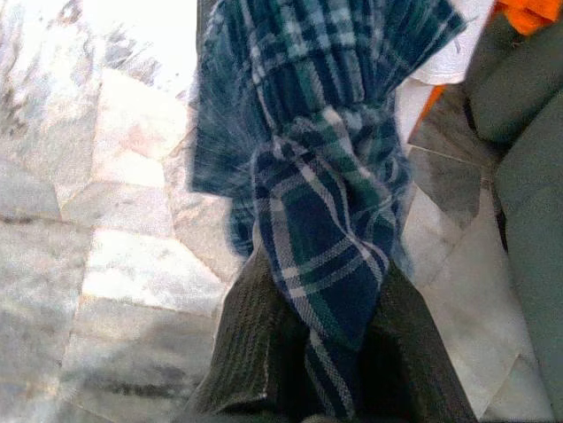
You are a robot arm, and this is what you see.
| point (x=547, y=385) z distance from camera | 0.791 meters |
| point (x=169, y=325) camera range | 0.730 meters |
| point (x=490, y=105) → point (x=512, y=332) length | 0.616 meters |
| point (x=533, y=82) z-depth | 0.877 meters |
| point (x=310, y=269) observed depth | 0.063 meters |
